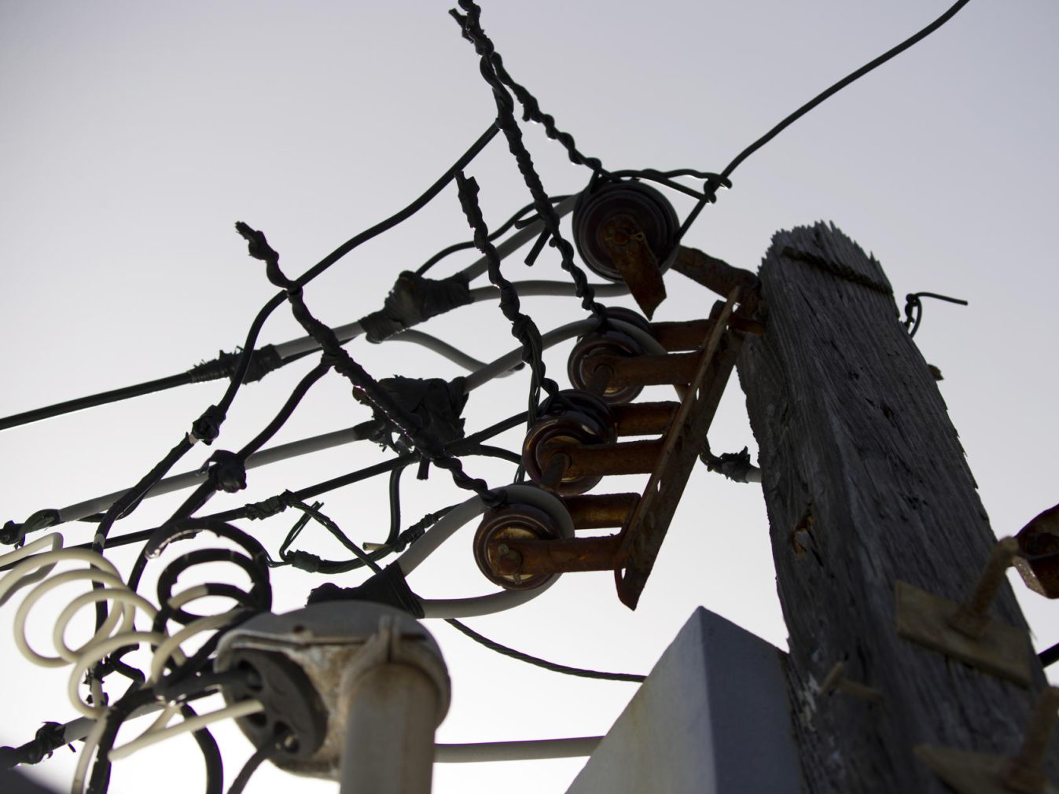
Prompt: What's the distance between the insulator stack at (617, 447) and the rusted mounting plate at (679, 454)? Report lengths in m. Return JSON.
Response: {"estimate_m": 0.11}

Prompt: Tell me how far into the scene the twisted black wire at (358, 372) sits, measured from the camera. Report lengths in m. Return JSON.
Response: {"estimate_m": 1.83}

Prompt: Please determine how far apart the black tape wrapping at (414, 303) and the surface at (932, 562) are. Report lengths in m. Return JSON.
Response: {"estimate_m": 0.95}

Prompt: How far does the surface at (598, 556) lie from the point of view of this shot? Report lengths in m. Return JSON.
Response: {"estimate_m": 1.77}

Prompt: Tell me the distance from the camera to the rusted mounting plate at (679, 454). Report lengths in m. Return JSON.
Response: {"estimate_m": 1.86}

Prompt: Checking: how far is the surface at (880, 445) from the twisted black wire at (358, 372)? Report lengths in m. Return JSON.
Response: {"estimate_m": 0.68}

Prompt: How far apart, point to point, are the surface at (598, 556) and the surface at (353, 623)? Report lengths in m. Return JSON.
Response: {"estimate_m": 0.55}

